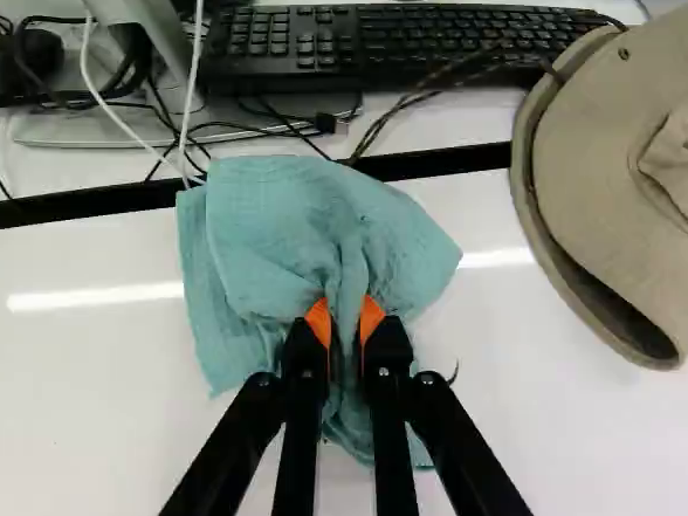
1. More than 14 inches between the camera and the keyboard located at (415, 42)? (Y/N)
N.
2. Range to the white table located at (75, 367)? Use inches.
It's 7.7 inches away.
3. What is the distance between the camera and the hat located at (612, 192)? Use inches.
That's 8.9 inches.
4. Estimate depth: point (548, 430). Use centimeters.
It's 18.2 centimeters away.
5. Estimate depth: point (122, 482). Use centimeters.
Roughly 17.1 centimeters.
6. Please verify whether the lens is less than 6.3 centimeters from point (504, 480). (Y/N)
N.
